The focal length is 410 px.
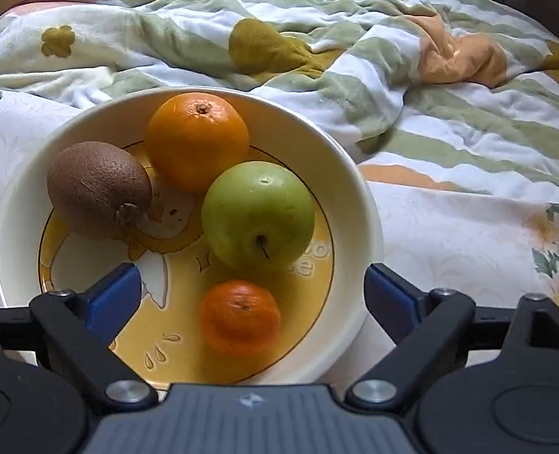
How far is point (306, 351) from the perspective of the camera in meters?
0.180

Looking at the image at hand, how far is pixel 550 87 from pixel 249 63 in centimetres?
59.8

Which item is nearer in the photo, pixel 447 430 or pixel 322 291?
pixel 447 430

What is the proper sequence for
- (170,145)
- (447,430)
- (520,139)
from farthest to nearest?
(520,139), (170,145), (447,430)

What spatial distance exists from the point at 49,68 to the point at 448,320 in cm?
68.9

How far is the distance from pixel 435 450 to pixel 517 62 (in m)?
0.864

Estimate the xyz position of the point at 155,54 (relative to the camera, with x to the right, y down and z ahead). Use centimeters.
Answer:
(-19.5, -27.0, 60.3)

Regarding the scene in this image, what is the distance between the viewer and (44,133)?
260 mm

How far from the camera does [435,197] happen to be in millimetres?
284

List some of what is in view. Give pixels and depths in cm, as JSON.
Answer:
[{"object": "green apple", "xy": [257, 215], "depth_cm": 18.3}, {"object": "small mandarin", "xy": [240, 318], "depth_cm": 17.2}, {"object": "cream bowl", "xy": [362, 184], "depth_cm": 21.7}, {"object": "kiwi", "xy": [98, 189], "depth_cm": 18.8}]

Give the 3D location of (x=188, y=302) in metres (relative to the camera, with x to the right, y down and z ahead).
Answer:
(-0.044, 0.038, 0.203)

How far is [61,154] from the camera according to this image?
0.204 metres

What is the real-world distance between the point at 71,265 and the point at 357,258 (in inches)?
5.80

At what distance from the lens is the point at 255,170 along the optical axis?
190mm

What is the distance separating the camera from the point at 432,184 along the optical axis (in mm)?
466

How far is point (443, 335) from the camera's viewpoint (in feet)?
0.260

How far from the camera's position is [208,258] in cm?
21.7

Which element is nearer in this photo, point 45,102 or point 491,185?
point 45,102
